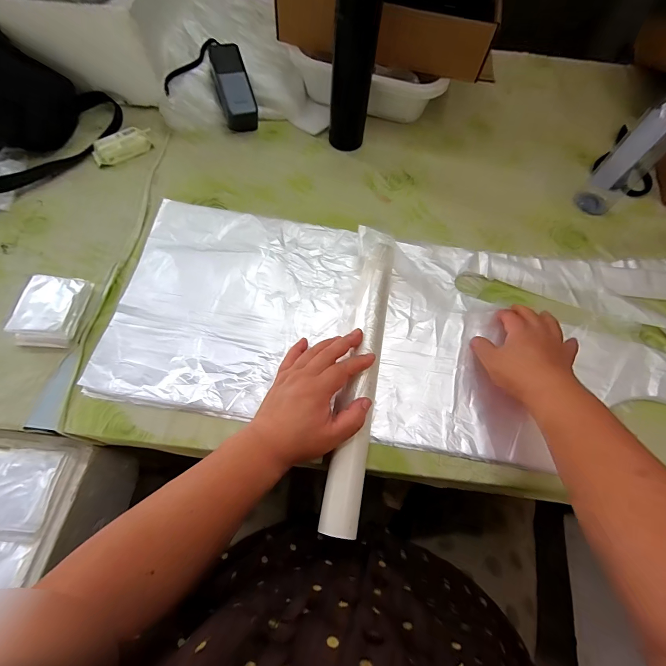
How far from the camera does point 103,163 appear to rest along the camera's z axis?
56.3 centimetres

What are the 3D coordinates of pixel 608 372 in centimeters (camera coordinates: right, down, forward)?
(35.8, 5.1, 43.8)

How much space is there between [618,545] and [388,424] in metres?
0.219

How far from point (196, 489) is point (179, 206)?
42.1 centimetres

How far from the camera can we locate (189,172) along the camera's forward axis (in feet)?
1.850

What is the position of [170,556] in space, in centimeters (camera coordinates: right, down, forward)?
(-13.7, 18.8, 28.3)

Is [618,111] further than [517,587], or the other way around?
[618,111]

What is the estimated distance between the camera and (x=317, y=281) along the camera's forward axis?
488 mm

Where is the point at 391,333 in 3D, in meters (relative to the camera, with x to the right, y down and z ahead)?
(0.079, 0.000, 0.456)

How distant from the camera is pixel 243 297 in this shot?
470mm

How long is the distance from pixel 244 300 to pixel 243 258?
71 mm

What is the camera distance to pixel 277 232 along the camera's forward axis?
51.6 cm

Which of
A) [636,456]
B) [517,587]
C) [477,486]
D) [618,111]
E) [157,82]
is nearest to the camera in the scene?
[636,456]

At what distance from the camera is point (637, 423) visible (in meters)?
0.413

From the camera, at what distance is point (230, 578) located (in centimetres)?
35.6

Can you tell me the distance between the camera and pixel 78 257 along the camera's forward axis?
0.517 metres

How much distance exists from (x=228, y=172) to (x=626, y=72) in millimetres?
927

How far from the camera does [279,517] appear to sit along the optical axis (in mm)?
447

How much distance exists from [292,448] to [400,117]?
1.985 ft

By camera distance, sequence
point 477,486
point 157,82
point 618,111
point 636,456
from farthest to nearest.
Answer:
point 618,111 → point 157,82 → point 477,486 → point 636,456

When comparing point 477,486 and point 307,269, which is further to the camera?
point 307,269

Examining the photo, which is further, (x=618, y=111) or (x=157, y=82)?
(x=618, y=111)

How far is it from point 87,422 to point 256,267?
286 mm
